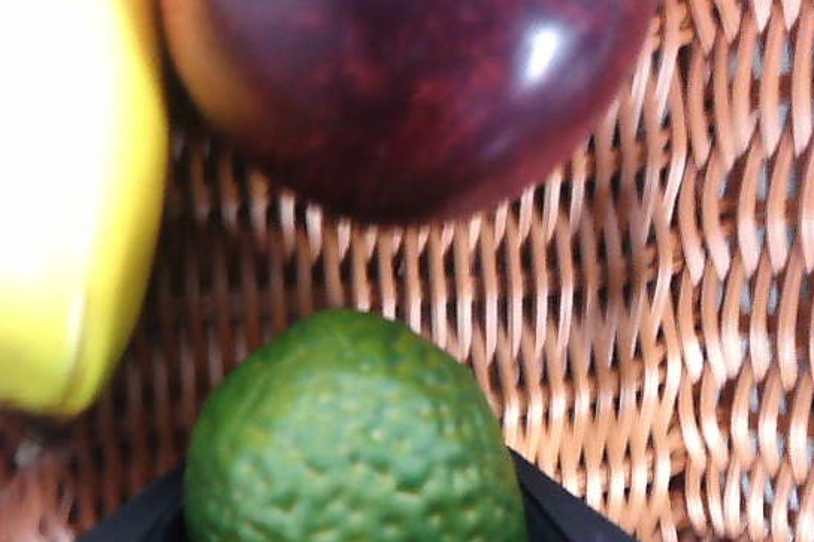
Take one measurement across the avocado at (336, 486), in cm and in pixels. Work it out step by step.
Real size ≈ 4.7 cm
Endpoints: (184, 486), (519, 486)
Size in pixels = 519 - 184 = 335 px
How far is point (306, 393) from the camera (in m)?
0.089
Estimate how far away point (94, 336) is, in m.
0.105
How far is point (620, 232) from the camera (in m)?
0.139
